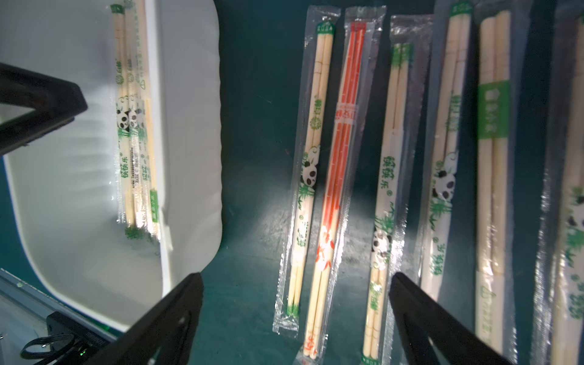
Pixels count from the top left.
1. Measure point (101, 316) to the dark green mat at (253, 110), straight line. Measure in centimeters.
17.2 cm
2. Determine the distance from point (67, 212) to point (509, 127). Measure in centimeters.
33.3 cm
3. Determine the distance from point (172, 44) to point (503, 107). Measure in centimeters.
17.9 cm
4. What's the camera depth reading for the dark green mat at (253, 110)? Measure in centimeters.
15.5 cm
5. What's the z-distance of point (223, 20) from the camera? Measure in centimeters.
15.3 cm
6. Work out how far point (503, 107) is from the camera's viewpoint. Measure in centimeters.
10.8 cm
